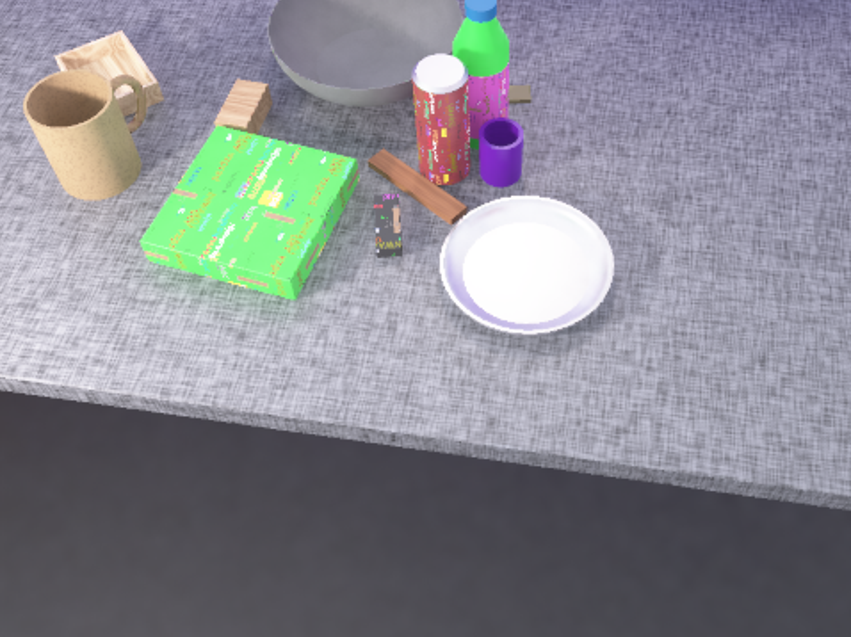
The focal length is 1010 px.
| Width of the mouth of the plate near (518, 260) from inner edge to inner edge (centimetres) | 16.0 |
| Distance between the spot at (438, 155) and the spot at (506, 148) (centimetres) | 6.7 |
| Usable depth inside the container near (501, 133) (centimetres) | 4.9 |
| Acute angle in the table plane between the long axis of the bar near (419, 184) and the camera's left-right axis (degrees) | 44 |
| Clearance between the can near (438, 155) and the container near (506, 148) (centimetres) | 0.9 |
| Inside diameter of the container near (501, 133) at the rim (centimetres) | 3.6 |
